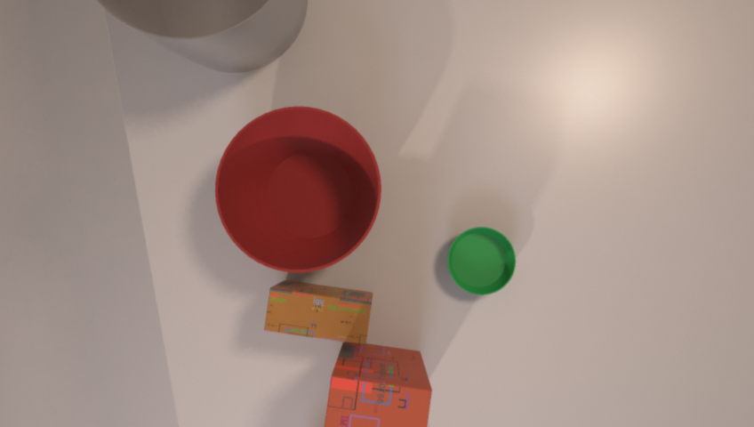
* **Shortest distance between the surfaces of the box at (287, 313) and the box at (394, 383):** 13 millimetres
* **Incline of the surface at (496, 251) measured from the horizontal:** 0 degrees
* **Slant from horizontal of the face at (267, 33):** 85 degrees
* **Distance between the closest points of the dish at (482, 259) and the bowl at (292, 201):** 77 millimetres
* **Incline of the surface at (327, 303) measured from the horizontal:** 0 degrees
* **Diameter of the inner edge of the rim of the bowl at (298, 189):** 127 millimetres
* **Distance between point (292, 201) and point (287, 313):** 111 millimetres
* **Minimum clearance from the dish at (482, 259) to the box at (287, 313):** 71 millimetres
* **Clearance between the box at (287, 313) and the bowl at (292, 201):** 15 millimetres
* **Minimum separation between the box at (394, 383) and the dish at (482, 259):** 69 millimetres
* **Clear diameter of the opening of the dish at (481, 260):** 58 millimetres
